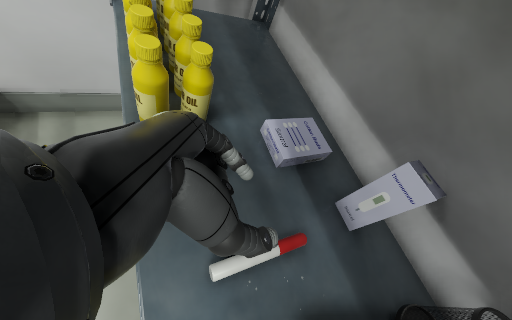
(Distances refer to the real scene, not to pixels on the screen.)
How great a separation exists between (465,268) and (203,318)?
0.353 meters

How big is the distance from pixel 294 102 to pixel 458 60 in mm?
269

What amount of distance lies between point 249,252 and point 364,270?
28.6 cm

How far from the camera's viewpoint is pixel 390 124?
13.73 inches

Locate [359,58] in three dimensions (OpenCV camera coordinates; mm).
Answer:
(192, -189, 382)

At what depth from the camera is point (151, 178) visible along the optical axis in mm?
61

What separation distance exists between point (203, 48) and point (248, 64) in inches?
10.22

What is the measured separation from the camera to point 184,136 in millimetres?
89

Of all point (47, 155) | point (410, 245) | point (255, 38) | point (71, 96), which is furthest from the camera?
point (71, 96)

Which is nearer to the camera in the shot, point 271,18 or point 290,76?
point 290,76

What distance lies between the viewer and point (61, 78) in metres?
0.690

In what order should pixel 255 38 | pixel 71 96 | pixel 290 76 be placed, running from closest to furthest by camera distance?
pixel 290 76 < pixel 255 38 < pixel 71 96

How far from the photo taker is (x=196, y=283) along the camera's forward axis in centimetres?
23.1

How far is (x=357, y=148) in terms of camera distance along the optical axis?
410 millimetres

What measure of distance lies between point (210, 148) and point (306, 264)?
9.16 inches

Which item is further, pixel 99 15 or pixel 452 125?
pixel 99 15

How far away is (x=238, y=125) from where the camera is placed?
0.376m

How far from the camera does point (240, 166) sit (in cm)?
16.4

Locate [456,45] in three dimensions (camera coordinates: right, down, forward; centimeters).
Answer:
(25.8, -14.7, 26.5)

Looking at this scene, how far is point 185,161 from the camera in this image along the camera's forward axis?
0.078 metres

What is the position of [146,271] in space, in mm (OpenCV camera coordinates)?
(-118, 120, 221)

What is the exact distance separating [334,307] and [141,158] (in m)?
0.311

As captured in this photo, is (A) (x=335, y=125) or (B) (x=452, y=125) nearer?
(B) (x=452, y=125)
